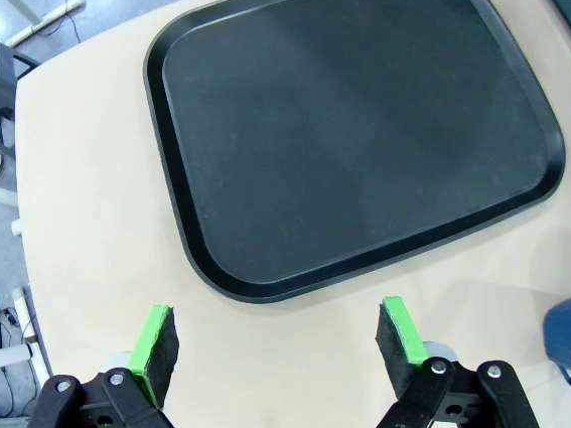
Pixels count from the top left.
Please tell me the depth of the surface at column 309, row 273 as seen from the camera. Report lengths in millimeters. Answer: roughly 265mm
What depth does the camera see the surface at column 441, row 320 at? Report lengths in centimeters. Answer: roughly 25.9cm
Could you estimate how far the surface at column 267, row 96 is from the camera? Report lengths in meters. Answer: roughly 0.286m
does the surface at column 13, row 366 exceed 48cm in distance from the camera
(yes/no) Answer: yes
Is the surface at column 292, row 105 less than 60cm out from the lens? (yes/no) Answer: yes
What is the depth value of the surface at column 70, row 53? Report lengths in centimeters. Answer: roughly 31.0cm
